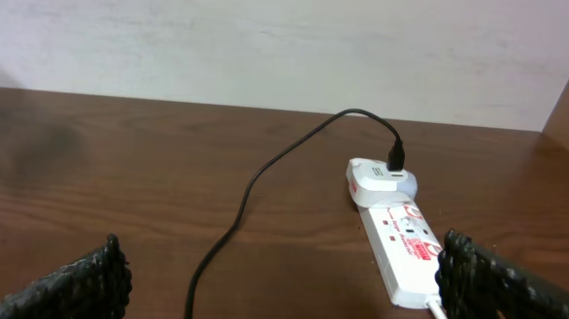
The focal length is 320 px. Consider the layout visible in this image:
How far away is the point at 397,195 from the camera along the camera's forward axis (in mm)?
348

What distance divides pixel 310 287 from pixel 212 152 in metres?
0.261

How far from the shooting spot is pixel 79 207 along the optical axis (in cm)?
35.0

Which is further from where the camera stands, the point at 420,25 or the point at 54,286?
the point at 420,25

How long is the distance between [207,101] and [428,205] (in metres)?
0.430

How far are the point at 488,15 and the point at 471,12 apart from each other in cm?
3.3

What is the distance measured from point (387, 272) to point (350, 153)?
9.51 inches

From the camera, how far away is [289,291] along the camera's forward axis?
0.934 ft

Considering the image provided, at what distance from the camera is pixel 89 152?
0.447 m

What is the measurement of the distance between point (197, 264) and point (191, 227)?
0.052 metres

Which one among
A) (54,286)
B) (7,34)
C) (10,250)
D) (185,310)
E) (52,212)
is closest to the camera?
(54,286)

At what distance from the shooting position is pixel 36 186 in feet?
1.230

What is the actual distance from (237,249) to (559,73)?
685mm

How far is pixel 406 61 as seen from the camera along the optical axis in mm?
584

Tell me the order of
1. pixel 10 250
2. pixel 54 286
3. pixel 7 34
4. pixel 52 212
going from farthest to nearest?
1. pixel 7 34
2. pixel 52 212
3. pixel 10 250
4. pixel 54 286

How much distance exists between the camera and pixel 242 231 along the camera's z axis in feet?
1.122

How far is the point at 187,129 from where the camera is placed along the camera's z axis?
533 millimetres

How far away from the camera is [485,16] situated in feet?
1.794

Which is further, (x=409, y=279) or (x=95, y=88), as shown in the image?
(x=95, y=88)

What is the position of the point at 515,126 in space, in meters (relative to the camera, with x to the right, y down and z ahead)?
(0.478, -0.069, 0.657)

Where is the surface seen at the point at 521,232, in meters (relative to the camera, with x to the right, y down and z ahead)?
(0.284, 0.087, 0.381)

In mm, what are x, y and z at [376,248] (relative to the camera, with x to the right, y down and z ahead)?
(94, 92, 326)

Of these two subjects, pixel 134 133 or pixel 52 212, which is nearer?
pixel 52 212
